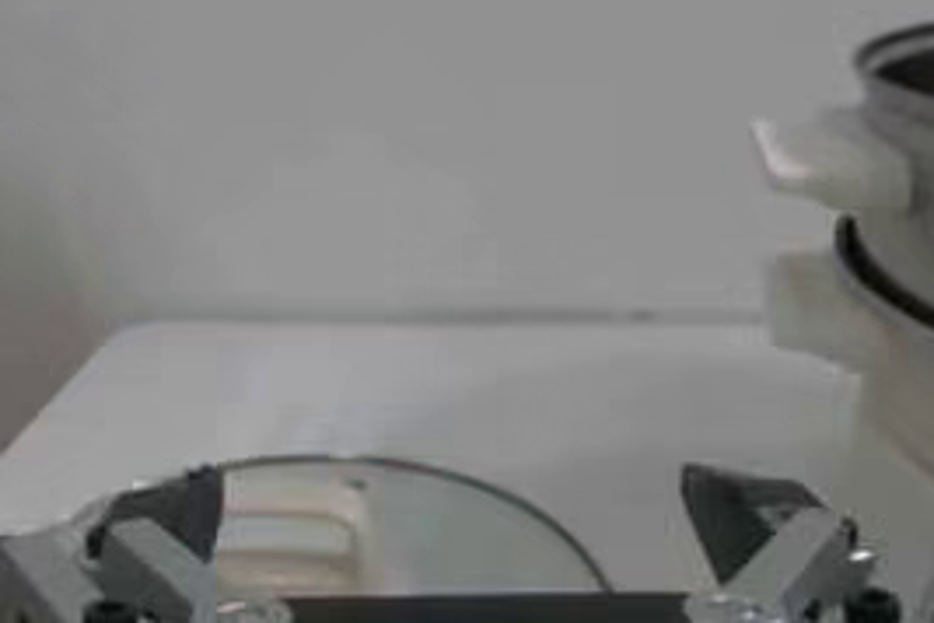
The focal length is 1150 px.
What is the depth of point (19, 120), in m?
0.780
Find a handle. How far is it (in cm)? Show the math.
Position in the image: (830, 162)
Opposite edges: (760, 161), (904, 161)
Size in pixels = 904 - 760 = 144 px
True size: about 4.6 cm
Depth = focal length * true size / size in pixels = 1150 * 4.6 / 144 = 36.7 cm
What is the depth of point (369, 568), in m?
0.452
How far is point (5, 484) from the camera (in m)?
0.601
